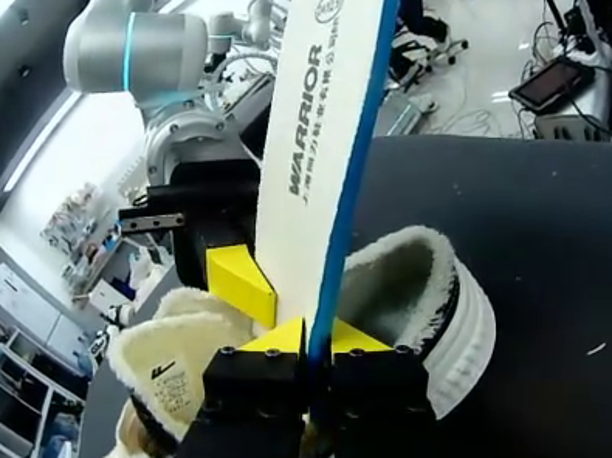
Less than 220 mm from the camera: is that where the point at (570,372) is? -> Yes.
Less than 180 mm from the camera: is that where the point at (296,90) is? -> Yes.
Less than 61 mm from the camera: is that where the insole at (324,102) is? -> No.
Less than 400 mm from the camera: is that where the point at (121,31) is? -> Yes.
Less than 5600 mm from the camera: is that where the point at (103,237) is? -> Yes.
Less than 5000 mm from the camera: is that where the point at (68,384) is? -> Yes.
